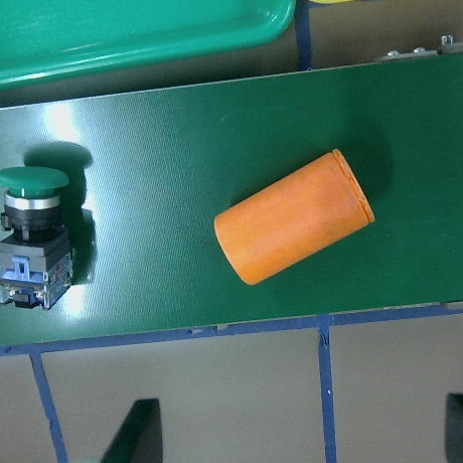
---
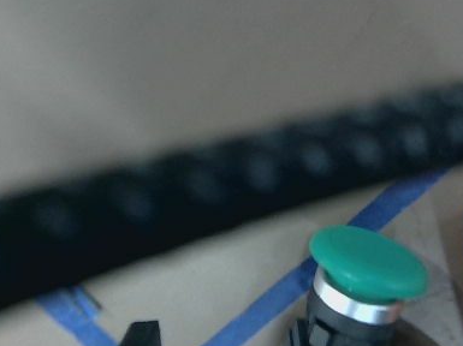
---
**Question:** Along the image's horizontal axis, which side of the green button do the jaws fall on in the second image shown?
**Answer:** Left

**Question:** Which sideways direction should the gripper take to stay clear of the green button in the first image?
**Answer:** Right

